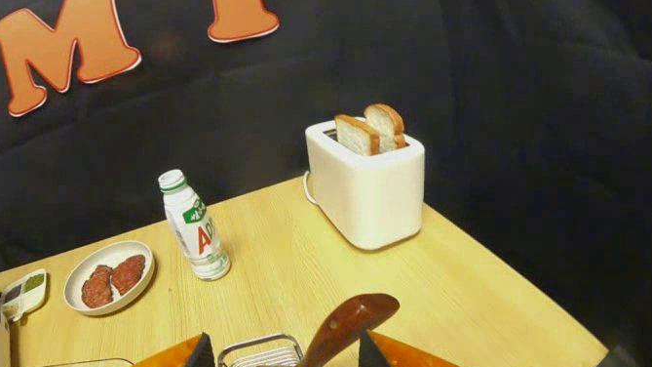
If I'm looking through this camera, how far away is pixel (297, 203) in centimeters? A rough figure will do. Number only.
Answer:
60
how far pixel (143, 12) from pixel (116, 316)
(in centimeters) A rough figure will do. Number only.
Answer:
64
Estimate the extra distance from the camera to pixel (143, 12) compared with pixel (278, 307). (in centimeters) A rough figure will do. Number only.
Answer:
10
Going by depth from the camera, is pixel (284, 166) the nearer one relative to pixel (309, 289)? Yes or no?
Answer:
No.
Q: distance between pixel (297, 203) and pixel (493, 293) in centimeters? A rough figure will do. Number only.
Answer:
40
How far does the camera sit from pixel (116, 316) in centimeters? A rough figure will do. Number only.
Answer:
35
